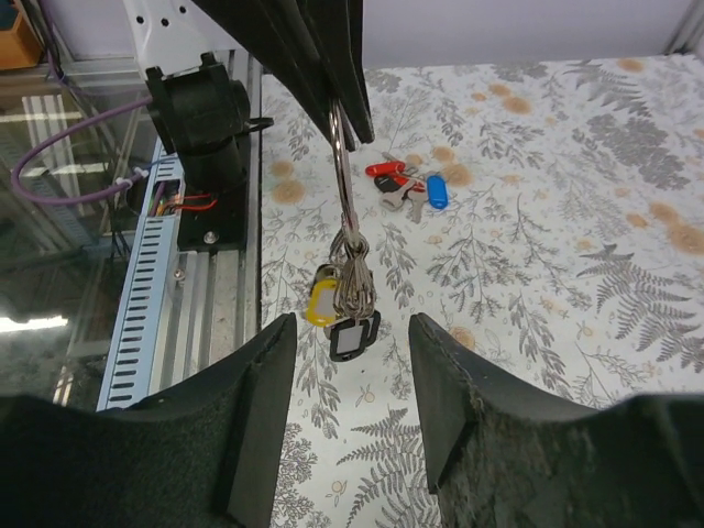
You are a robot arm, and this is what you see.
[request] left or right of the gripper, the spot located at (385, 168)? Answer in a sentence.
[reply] To grasp the spot located at (385, 168), the jaws have to slide right.
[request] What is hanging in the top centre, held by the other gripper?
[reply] A bunch of keys
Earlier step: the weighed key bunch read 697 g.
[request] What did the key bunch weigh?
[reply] 697 g
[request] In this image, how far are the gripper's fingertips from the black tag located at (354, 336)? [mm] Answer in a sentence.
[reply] Measured at the fingertips, my distance to the black tag located at (354, 336) is 96 millimetres.
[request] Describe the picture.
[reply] A robot gripper holds up a bunch of keys with tags over a leaf-patterned tablecloth, with more keys lying behind and another gripper's dark fingers in the foreground.
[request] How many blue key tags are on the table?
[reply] One
